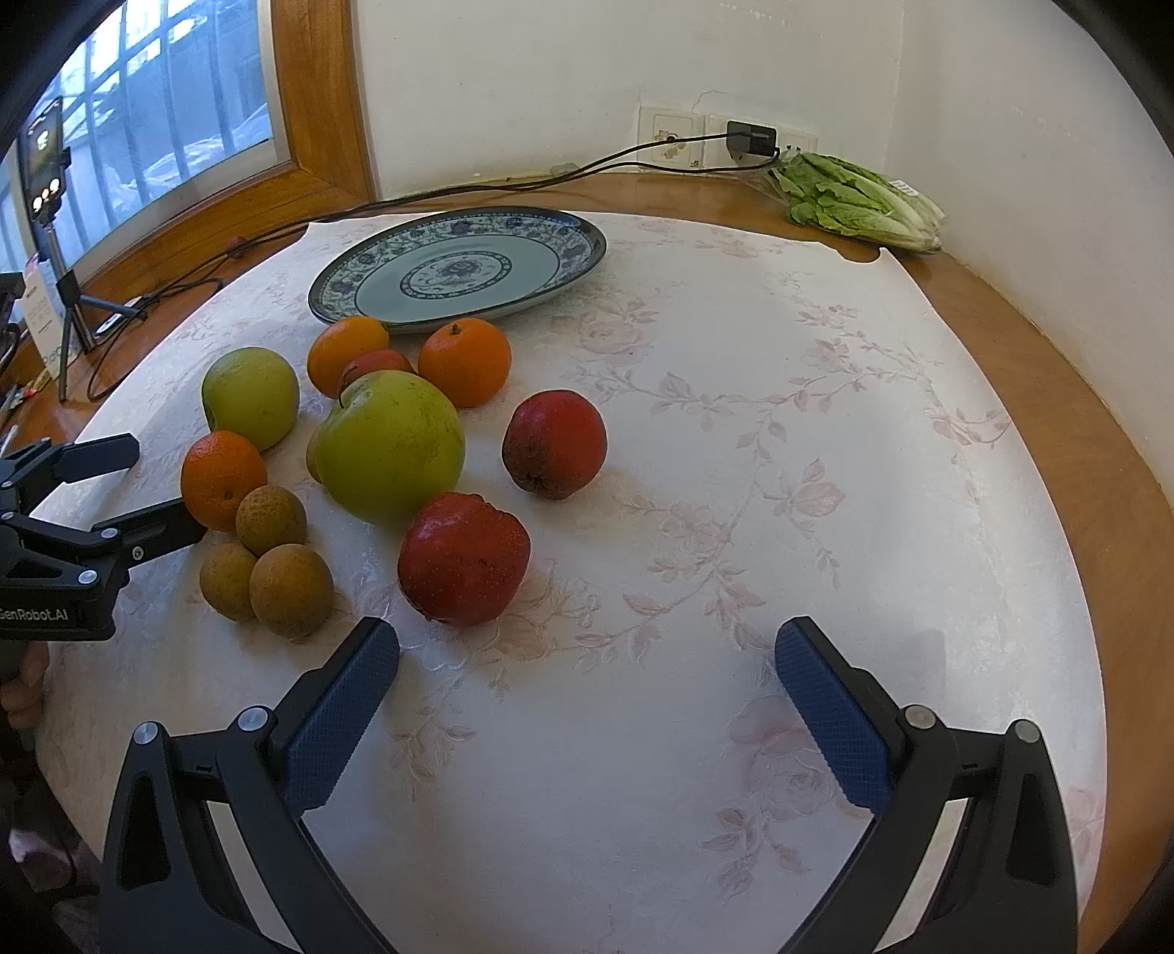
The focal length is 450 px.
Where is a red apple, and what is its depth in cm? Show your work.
Location: (467, 551)
Endpoints: (408, 531), (515, 592)
Apparent span = √((515 - 408)² + (592 - 531)²) = 123 px
Actual span ≈ 3.0 cm
Distance = focal length · actual span / apparent span = 450 · 3.0 / 123 = 11.0 cm
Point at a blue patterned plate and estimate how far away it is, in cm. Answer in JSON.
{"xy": [486, 263], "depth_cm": 24.9}
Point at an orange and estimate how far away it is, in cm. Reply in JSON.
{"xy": [467, 359], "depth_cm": 15.6}
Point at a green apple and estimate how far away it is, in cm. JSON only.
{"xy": [389, 448], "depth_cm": 10.9}
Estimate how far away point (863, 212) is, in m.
0.330
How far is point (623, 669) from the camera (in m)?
0.111
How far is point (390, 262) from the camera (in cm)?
25.6
